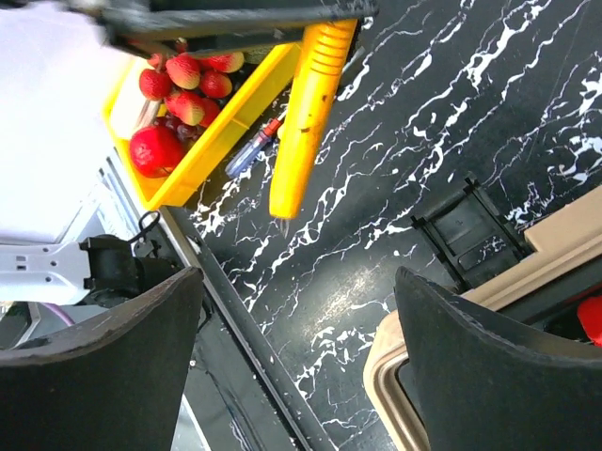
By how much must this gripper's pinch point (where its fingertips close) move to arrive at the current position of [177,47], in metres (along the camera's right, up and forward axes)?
(-0.052, 0.097, 0.006)

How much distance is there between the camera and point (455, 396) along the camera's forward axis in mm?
90

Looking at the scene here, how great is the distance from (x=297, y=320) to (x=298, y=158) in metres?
0.306

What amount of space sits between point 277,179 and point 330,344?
282 millimetres

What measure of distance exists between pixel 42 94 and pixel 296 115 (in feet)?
1.951

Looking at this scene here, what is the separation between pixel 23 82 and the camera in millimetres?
543

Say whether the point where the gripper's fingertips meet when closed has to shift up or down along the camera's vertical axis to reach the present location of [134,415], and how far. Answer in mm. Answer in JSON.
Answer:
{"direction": "down", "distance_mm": 25}

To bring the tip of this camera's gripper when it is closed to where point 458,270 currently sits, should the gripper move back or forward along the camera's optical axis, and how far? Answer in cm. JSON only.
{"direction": "forward", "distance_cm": 8.7}

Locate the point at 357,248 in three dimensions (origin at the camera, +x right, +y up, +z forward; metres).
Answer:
(0.060, -0.022, 0.417)

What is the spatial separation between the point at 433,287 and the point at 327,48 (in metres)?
0.099

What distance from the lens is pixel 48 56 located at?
0.538 metres

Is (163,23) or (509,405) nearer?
(509,405)

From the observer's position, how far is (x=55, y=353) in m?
0.065

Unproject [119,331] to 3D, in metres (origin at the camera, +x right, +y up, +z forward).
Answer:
(-0.042, -0.023, 0.082)

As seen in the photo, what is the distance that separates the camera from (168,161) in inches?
21.27

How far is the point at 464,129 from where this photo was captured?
37.3 cm

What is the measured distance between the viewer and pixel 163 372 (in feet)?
0.339

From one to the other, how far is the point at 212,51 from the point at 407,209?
279mm

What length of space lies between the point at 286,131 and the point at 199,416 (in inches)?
18.39

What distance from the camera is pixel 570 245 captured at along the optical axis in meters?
0.173

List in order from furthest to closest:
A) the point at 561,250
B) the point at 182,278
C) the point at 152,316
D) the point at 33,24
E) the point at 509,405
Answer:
the point at 33,24, the point at 561,250, the point at 182,278, the point at 152,316, the point at 509,405

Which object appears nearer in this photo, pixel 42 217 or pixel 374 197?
pixel 374 197

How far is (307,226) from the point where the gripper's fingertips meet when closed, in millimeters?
307

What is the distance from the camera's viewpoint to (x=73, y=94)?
23.37 inches

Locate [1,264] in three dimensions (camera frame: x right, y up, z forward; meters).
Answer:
(-0.306, -0.035, 0.367)

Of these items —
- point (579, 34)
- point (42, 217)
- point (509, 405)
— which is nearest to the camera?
point (509, 405)
